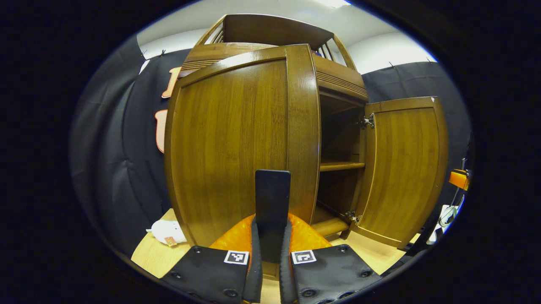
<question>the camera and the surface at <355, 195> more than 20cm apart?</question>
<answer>yes</answer>
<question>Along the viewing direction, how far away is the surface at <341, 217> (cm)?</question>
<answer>44.8cm or so.</answer>
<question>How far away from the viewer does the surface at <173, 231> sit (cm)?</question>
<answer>Maybe 32.0cm.</answer>
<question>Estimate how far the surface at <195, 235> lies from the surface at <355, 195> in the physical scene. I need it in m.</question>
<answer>Straight line: 0.510m.</answer>
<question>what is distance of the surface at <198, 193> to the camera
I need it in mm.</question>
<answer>I'd say 204mm.</answer>
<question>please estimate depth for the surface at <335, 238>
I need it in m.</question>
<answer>Depth: 0.423m.</answer>
